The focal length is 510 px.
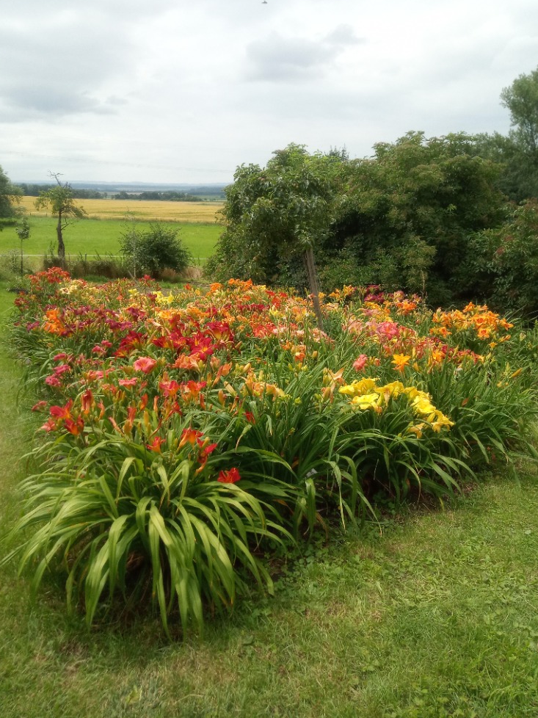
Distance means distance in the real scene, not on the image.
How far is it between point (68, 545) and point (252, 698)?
0.97 m

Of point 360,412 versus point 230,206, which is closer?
point 360,412

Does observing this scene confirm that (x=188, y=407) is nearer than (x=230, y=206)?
Yes

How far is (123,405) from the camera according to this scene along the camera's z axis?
303cm

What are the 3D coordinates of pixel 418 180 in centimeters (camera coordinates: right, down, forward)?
(296, -353, 1011)

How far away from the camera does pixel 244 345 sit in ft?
15.4

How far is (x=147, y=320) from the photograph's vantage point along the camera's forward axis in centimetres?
478

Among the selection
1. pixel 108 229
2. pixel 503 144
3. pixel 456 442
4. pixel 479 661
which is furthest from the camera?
pixel 108 229

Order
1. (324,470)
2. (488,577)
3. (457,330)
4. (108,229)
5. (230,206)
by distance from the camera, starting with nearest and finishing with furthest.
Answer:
(488,577) → (324,470) → (457,330) → (230,206) → (108,229)

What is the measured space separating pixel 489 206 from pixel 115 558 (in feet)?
37.7

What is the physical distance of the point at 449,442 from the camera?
3239 millimetres

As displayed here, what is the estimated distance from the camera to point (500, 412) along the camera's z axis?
356cm

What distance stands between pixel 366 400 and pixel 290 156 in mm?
8482

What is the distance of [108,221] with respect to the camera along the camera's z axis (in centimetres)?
4142

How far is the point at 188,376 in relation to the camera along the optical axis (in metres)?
3.34

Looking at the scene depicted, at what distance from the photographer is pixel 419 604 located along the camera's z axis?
2.30 m

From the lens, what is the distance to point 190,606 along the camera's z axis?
2164mm

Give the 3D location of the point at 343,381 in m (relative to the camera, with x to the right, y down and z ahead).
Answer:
(0.47, 0.14, 3.18)

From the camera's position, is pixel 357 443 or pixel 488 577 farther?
pixel 357 443

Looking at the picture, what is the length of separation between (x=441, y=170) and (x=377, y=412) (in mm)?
9064

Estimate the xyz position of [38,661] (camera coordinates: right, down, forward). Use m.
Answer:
(-0.91, 1.19, 2.01)

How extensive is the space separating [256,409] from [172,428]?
1.50ft

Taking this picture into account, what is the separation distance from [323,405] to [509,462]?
62.3 inches
